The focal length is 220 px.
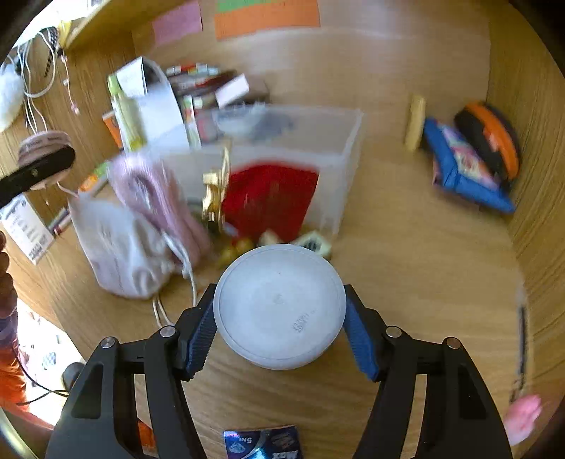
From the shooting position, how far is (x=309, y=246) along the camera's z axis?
7.00 inches

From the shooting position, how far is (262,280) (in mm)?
107

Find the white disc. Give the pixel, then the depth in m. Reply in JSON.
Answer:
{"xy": [278, 305], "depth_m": 0.100}

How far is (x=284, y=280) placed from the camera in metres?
0.107

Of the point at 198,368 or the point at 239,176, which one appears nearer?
the point at 198,368

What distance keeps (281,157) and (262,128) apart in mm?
186

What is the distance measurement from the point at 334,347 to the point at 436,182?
251 mm

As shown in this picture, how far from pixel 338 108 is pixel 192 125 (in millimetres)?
259

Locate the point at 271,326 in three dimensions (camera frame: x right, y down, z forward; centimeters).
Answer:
(-0.3, 4.2, 9.3)

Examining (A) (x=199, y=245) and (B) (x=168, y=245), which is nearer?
(B) (x=168, y=245)

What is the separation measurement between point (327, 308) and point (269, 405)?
0.082m

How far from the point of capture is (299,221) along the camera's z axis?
17.8 cm

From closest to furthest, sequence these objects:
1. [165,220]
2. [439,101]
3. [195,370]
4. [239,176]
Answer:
[195,370], [165,220], [239,176], [439,101]

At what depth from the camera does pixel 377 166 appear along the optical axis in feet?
0.926

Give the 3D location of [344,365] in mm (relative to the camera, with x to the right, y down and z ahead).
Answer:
(44, 89, 124)

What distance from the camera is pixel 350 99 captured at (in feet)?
1.062

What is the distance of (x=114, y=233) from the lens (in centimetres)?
13.0

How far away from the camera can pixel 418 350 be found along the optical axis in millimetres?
63
